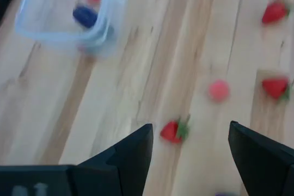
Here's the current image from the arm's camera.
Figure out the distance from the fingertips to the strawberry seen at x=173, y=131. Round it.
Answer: 13 cm
